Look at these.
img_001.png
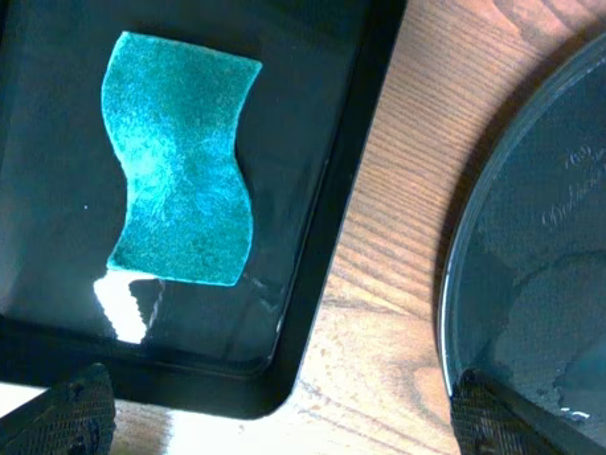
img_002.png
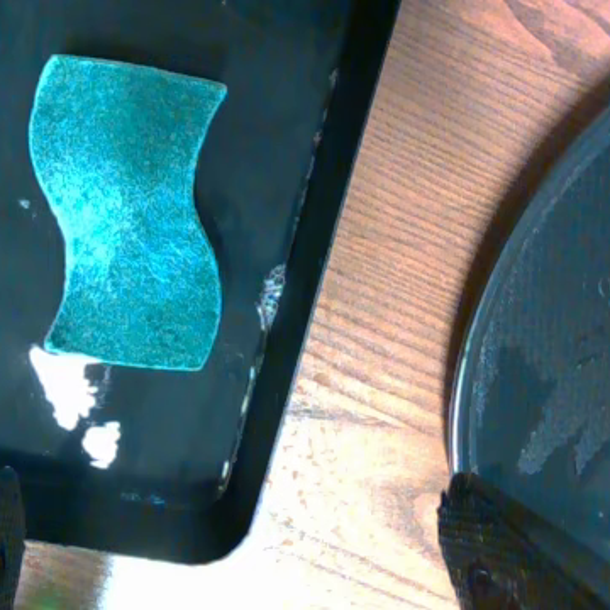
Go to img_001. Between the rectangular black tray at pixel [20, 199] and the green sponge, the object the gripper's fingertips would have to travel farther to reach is the rectangular black tray.
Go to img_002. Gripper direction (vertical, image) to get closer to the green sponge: up.
